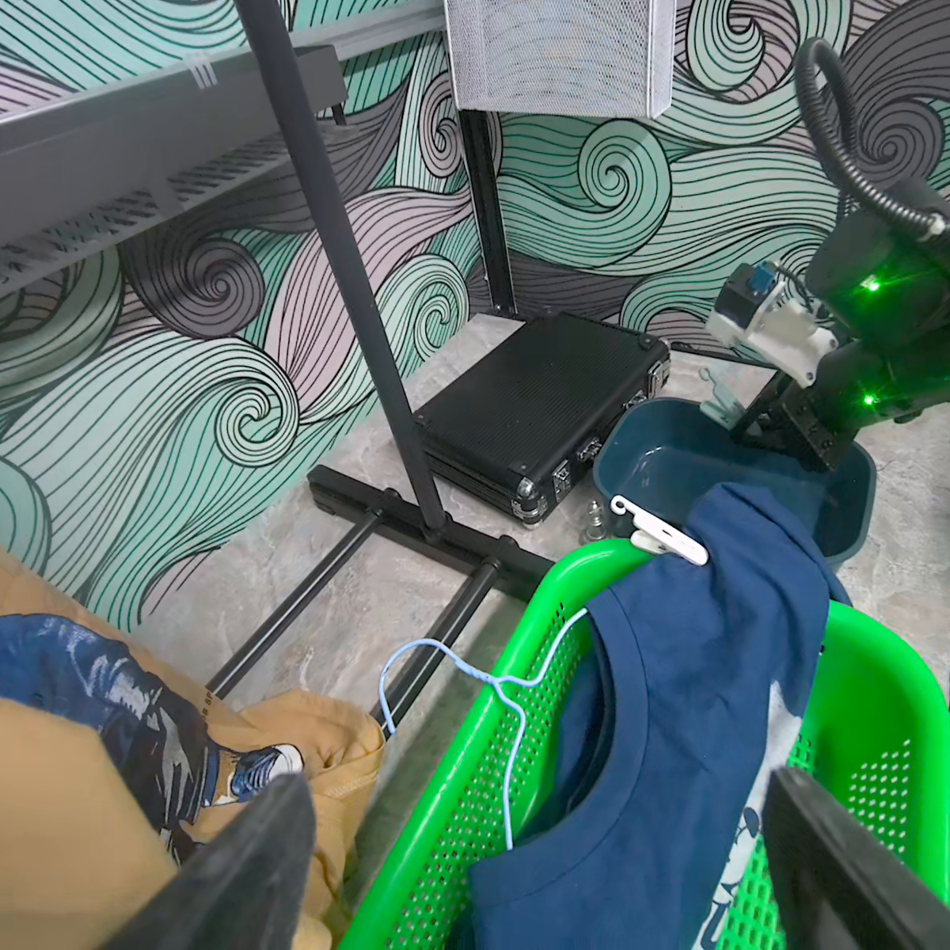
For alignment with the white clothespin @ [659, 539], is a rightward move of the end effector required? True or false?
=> True
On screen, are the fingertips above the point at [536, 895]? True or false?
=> True.
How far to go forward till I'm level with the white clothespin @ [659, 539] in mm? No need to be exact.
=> It's 272 mm.
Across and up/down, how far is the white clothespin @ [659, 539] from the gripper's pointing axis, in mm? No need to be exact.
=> It's 91 mm right and 124 mm down in the gripper's frame.
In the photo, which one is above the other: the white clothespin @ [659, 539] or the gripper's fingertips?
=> In the photo, the white clothespin @ [659, 539] is above the gripper's fingertips.
